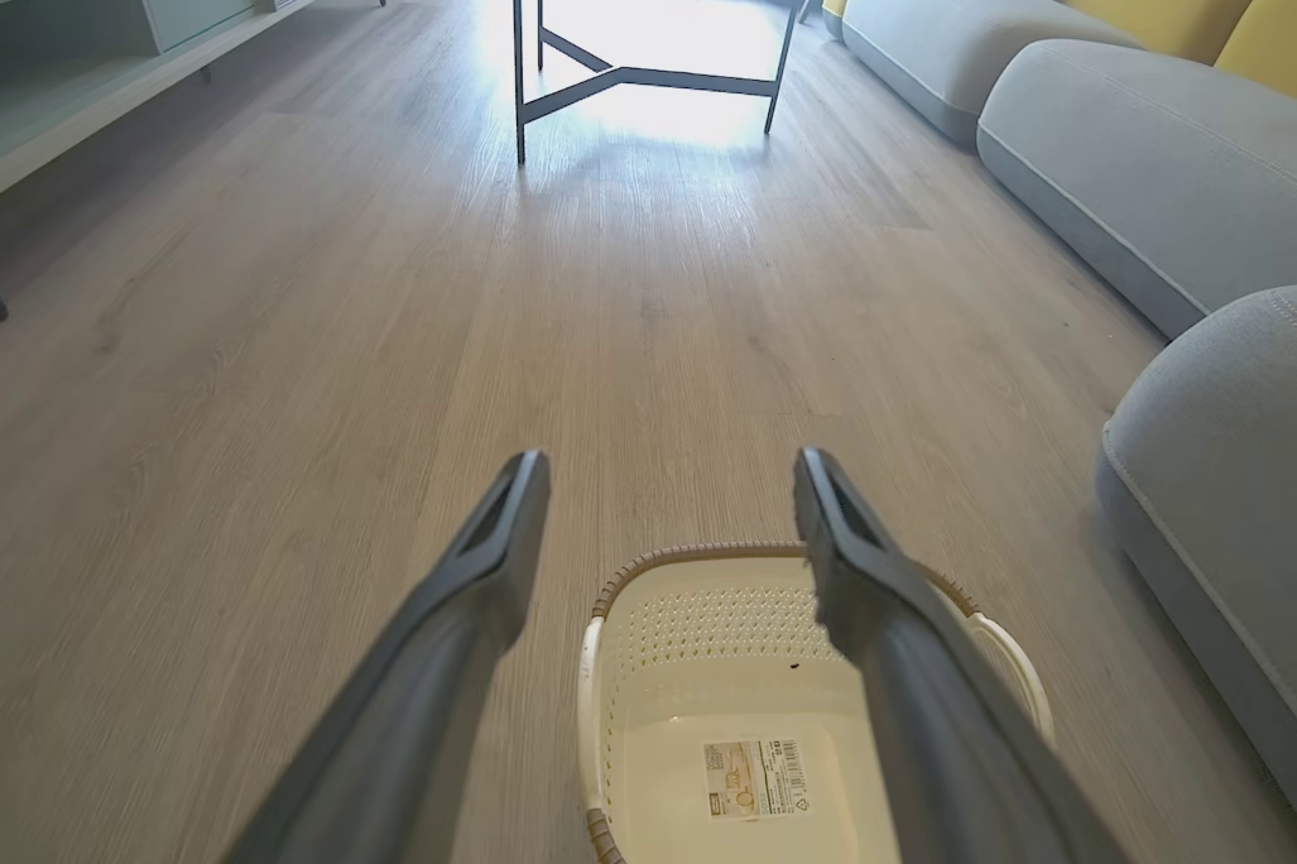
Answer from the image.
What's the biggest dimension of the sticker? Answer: I'd put the sticker at 7.8 cm.
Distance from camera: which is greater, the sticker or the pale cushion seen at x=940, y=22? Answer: The pale cushion is the farther one.
